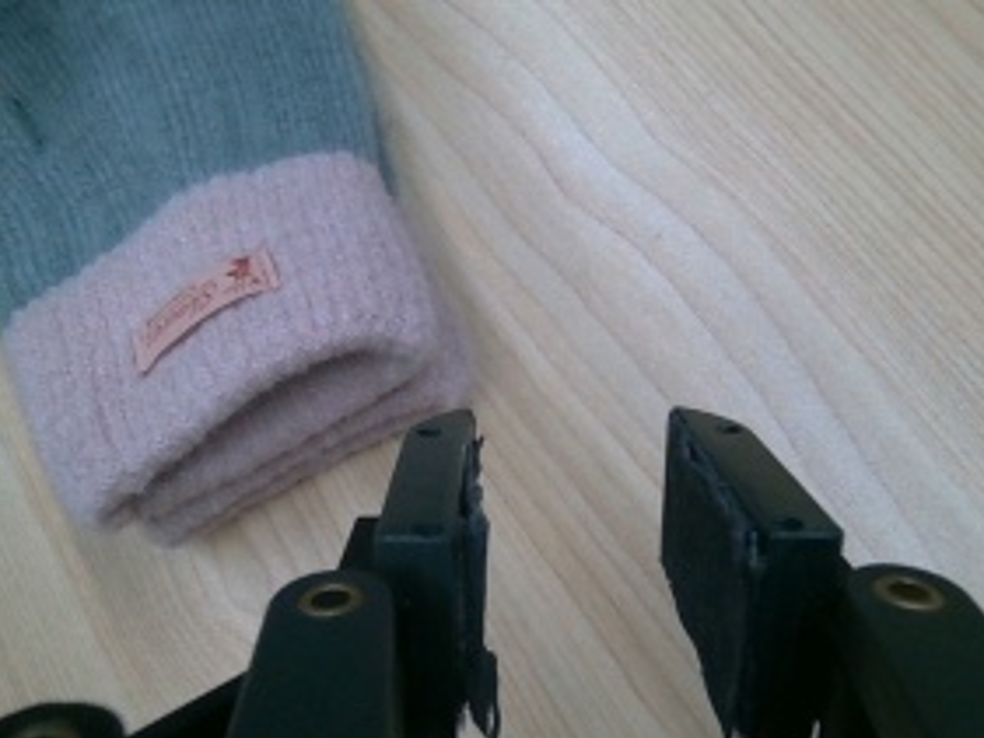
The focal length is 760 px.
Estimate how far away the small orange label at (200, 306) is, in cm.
14.2
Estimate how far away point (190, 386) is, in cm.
13.7
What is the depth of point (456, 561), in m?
0.08
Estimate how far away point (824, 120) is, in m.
0.19
